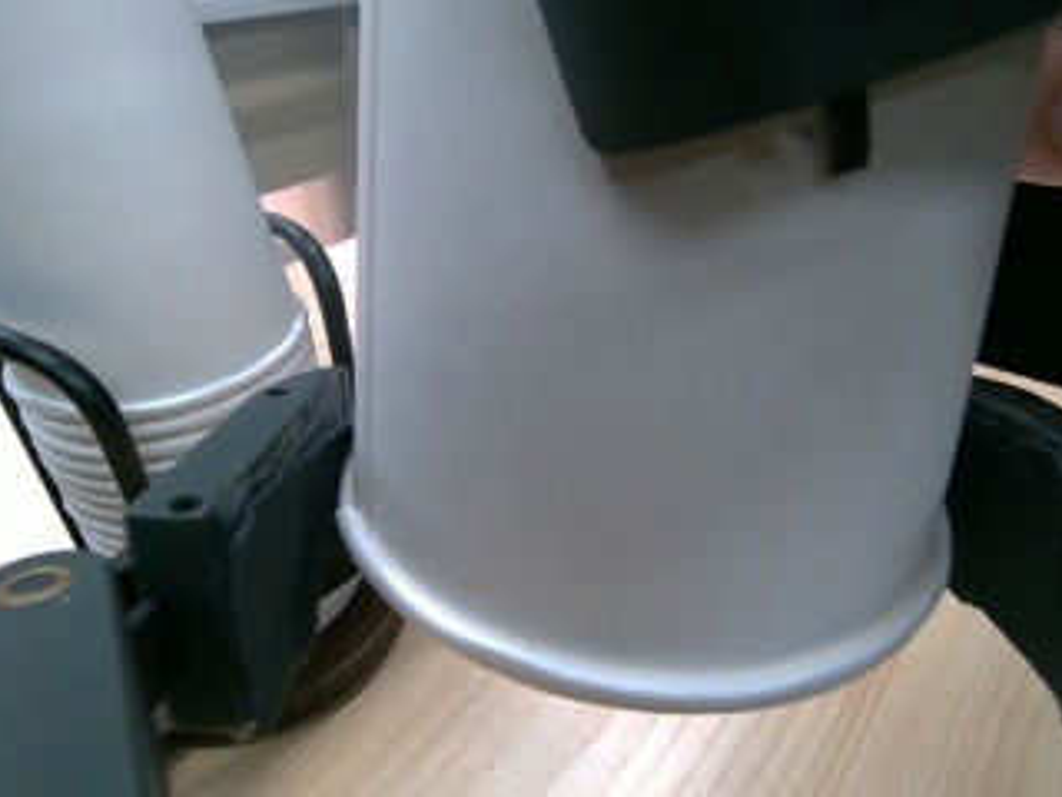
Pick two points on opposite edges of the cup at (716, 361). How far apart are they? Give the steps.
Actual span: about 6.1 cm
Opposite edges: (359, 343), (965, 375)
Span in the image = sqrt((965 - 359)^2 + (375 - 343)^2) = 607 px
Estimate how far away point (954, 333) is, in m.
0.067
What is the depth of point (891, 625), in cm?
7.6
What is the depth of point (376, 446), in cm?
7.8
